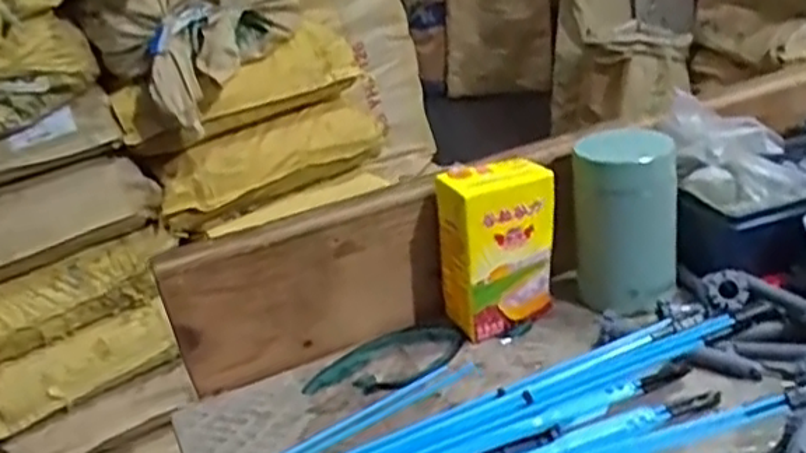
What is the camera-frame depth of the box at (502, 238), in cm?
54.3
